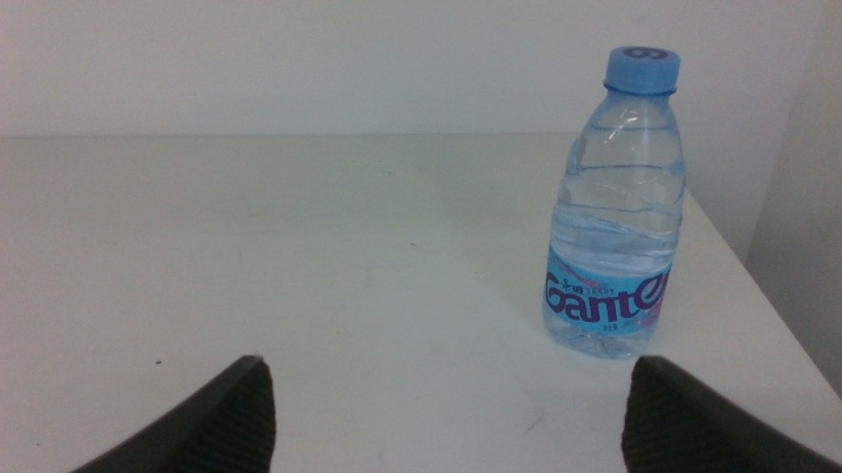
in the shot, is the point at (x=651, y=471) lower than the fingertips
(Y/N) Y.
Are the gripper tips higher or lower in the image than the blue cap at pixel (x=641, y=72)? In the image, the gripper tips appear lower than the blue cap at pixel (x=641, y=72).
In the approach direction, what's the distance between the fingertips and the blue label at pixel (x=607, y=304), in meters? 0.182 meters forward.
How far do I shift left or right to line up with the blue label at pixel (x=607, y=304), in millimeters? It's 90 millimeters right.
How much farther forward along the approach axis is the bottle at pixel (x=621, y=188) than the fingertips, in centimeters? 17.7 centimeters in the pointing direction.
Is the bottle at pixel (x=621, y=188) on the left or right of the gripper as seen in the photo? That's right.
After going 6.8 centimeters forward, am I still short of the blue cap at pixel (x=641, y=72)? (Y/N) Y
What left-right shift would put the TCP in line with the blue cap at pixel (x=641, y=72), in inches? 3.5 inches right, more or less.
